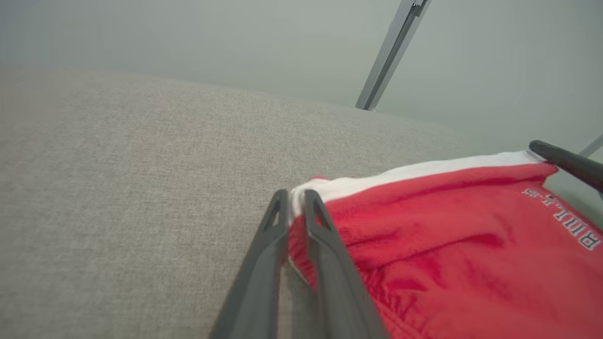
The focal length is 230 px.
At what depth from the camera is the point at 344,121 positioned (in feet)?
0.877

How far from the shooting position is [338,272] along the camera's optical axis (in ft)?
0.208

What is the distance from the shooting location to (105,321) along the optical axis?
8.4 centimetres

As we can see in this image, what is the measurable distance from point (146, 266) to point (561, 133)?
1.251 meters

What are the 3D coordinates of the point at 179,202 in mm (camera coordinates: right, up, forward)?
(-70, -13, 129)

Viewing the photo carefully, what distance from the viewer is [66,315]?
82mm

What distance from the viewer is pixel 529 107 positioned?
70.9cm

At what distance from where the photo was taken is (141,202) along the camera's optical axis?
0.124 m

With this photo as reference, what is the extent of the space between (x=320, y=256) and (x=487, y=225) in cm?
12.7

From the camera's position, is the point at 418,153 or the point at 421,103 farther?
the point at 421,103

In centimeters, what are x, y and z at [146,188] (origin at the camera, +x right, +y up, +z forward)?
(-9.0, -0.5, 13.1)

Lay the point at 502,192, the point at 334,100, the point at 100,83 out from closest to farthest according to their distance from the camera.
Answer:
1. the point at 502,192
2. the point at 100,83
3. the point at 334,100

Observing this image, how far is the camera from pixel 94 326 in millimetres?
82

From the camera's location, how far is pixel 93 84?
0.671 ft

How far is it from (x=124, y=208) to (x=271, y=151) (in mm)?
101

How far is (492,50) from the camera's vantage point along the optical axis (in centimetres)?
57.0

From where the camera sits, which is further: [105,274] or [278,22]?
[278,22]

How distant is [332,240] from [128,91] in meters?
0.240

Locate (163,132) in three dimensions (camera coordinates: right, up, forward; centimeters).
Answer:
(-10.5, 3.5, 17.2)

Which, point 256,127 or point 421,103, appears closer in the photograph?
point 256,127

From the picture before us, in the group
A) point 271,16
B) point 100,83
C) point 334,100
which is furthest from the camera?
point 334,100

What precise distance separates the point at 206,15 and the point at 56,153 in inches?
17.02

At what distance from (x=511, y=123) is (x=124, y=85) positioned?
3.337 feet
